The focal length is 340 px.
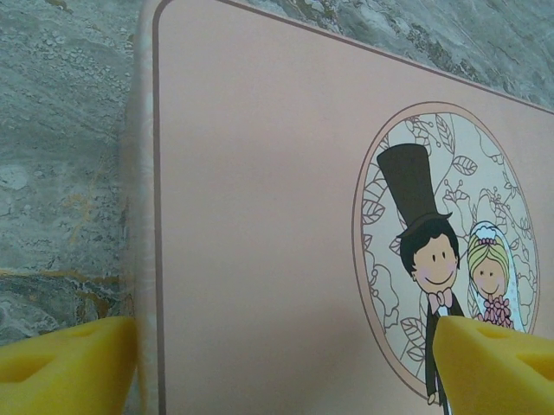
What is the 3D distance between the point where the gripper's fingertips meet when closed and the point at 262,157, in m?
0.05

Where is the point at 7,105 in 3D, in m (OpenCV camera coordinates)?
(-0.111, -0.042, 0.136)

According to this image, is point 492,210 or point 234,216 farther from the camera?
point 492,210

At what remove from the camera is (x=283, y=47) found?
0.341 feet

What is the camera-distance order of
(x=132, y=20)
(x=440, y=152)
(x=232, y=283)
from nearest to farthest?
(x=232, y=283), (x=440, y=152), (x=132, y=20)

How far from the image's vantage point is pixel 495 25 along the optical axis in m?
0.37

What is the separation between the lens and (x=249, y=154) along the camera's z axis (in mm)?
92

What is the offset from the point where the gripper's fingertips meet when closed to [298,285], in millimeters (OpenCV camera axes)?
(3, -14, 0)

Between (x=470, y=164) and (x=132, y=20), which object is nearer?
(x=470, y=164)

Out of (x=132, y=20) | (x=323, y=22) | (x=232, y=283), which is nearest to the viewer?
(x=232, y=283)

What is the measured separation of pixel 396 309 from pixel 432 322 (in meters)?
0.02

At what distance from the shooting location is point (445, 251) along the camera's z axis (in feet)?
0.42

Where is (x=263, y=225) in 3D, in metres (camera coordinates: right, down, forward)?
(-0.005, 0.005, 0.091)

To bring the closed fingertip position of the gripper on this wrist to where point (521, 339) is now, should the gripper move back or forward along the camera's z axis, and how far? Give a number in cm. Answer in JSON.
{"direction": "back", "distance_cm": 1.9}

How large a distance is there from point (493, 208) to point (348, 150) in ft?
0.28

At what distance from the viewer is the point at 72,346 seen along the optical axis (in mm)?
72

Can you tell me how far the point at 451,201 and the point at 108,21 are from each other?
176 mm

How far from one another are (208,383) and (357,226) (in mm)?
61

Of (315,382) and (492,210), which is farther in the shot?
(492,210)

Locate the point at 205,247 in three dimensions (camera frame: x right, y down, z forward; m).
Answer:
(-0.018, 0.010, 0.082)

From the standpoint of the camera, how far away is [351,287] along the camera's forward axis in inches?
4.02

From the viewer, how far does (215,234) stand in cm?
8.3

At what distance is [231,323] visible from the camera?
8.2cm

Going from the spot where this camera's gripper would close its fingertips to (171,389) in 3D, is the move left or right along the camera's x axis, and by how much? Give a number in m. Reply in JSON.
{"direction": "left", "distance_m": 0.025}

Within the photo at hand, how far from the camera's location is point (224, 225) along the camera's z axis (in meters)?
0.09

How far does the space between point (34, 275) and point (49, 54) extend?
0.10m

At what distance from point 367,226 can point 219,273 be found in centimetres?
5.1
